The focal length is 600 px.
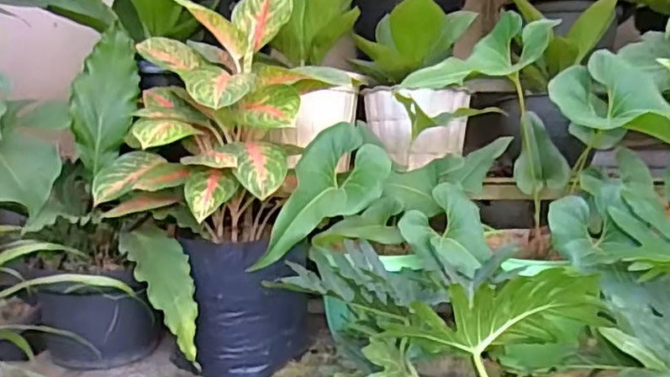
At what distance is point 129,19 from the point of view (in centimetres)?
144.6

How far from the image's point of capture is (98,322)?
103.7 centimetres

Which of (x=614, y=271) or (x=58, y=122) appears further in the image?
(x=58, y=122)

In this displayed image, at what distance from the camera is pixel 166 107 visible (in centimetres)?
105.6

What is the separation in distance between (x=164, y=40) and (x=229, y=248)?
0.425m

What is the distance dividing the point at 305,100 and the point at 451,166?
0.396 meters

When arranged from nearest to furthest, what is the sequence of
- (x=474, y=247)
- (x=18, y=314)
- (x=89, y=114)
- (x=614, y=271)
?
(x=614, y=271) → (x=474, y=247) → (x=89, y=114) → (x=18, y=314)

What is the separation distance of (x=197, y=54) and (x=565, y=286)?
2.560 feet

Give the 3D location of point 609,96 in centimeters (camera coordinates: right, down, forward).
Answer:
(43.1, -14.4, 93.2)

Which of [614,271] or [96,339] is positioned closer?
[614,271]

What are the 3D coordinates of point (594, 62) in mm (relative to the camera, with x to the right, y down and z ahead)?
(405, -196, 928)

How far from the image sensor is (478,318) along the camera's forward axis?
2.437ft

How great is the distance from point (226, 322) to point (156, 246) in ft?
0.581

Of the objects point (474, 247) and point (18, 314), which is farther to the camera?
point (18, 314)

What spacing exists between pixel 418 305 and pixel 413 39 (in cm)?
67.6

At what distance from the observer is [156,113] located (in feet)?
3.400

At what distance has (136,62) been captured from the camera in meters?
1.246

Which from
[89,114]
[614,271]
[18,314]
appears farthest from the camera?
[18,314]

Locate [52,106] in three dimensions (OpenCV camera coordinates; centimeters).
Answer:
(-54.4, -15.8, 118.3)

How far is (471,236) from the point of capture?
98.5cm

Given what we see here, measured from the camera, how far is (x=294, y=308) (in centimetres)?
110.1

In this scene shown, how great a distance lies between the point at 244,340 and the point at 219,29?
53.7 cm

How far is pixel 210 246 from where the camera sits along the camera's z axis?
102.9cm
